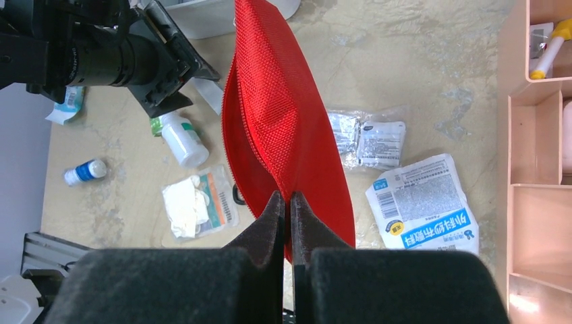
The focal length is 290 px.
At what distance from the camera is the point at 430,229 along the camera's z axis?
12.13 inches

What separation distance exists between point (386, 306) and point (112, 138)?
2.019 feet

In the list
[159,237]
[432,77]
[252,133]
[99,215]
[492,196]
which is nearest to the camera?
[252,133]

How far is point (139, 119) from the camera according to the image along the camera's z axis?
1.680ft

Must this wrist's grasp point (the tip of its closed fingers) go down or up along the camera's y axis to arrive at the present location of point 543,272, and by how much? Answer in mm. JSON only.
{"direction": "down", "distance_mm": 79}

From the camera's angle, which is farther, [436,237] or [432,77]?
[432,77]

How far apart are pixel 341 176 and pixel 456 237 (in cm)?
17.9

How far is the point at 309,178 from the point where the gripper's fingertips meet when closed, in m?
0.016

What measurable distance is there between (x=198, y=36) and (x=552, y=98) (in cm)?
44.6

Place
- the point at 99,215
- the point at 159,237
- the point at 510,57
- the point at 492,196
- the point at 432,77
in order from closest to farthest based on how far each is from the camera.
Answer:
the point at 510,57 < the point at 492,196 < the point at 432,77 < the point at 159,237 < the point at 99,215

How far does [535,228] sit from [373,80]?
0.224 m

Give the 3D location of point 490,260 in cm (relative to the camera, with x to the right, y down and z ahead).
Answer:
(20.6, 9.7, 30.0)

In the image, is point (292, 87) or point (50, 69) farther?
point (50, 69)

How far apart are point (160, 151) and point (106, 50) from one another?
236 mm

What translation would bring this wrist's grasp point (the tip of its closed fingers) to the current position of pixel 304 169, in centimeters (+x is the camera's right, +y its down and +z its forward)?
(0.8, -1.4, 0.1)

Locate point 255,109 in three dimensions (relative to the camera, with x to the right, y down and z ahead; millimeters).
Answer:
(-16, -26, 132)

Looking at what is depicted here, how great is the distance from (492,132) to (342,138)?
159 millimetres

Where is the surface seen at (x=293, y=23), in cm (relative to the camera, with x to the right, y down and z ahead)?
(0.3, -19.7, 40.2)

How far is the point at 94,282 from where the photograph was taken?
3.2cm

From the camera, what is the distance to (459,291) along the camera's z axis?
3.2 centimetres

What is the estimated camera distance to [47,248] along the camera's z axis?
1.963ft

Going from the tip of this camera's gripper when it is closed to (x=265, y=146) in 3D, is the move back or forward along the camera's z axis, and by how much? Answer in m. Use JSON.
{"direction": "back", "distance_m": 0.020}

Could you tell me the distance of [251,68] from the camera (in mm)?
132

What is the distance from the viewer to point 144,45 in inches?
12.28

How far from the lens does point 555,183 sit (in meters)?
0.238

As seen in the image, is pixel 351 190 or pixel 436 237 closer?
pixel 436 237

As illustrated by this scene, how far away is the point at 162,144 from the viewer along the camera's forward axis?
0.488 meters
